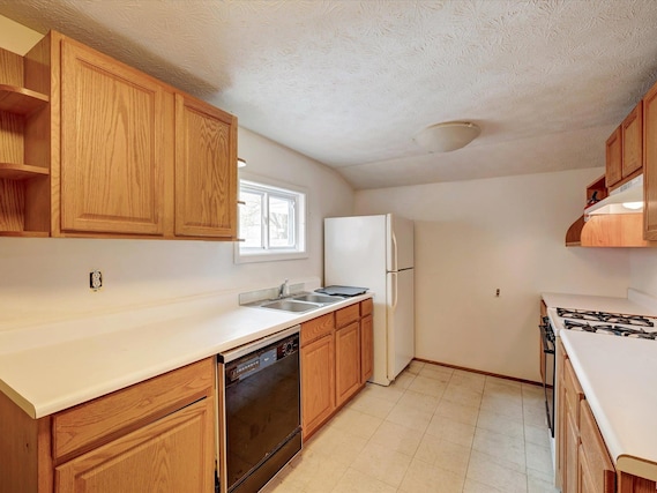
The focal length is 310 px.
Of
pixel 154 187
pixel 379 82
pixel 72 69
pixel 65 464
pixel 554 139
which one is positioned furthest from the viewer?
pixel 554 139

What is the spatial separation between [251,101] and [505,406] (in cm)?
309

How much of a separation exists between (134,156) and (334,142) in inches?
66.7

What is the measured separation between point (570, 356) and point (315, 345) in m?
1.39

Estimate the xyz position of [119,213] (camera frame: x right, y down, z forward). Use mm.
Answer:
(-921, -147, 1338)

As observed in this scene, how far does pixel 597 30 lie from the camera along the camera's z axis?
133 cm

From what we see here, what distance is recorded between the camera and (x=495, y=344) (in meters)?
3.32

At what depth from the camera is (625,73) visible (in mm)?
1666

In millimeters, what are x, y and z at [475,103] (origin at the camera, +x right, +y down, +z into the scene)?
(906, -890, 2002)

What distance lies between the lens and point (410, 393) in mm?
2910

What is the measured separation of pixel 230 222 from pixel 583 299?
295cm

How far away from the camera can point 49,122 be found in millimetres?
1131

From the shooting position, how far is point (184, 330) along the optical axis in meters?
1.62

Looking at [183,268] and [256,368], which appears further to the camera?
[183,268]

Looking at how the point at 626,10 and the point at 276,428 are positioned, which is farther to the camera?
the point at 276,428

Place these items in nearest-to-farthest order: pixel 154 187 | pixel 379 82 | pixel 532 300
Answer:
pixel 154 187, pixel 379 82, pixel 532 300

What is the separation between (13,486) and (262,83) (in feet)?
6.46

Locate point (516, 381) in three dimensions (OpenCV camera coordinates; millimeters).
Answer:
(1855, 1340, 3209)

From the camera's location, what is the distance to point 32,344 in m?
1.29

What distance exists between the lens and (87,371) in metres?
1.09

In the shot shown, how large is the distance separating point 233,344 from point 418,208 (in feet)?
9.24

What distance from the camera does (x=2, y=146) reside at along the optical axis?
1.23 m

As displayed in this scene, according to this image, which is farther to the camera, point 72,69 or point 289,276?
point 289,276
